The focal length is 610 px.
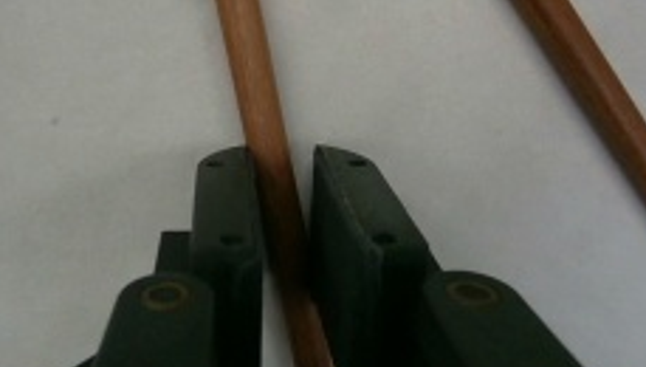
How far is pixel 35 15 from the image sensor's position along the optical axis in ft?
0.325

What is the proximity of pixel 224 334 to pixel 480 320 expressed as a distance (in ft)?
0.092

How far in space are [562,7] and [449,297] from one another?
0.225ft

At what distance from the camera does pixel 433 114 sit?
113 mm

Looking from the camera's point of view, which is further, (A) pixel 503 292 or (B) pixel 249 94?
(B) pixel 249 94

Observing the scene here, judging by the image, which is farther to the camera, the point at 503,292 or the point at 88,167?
the point at 88,167

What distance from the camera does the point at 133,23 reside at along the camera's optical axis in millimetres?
102

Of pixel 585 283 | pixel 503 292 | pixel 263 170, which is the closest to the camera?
pixel 503 292

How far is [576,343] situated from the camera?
12.2 centimetres

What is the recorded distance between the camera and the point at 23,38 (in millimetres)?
99

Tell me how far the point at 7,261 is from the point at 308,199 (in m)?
0.055

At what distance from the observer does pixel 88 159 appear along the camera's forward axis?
103mm

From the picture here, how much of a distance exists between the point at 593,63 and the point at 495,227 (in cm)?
3.4

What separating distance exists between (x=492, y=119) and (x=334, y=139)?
0.029 metres

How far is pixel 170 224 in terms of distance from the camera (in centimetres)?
10.7

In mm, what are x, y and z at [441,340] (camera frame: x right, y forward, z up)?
(12, 66, -16)

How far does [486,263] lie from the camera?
0.117 meters

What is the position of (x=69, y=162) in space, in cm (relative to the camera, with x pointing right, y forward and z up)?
(-4.5, 10.2, 0.4)

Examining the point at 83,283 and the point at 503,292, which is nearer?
the point at 503,292

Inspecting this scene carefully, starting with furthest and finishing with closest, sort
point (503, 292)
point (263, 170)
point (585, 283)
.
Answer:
1. point (585, 283)
2. point (263, 170)
3. point (503, 292)

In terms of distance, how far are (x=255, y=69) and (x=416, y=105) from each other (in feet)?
0.097

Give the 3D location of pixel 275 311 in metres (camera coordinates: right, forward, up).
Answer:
(-0.008, 0.097, -0.020)

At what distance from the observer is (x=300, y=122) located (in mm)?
109
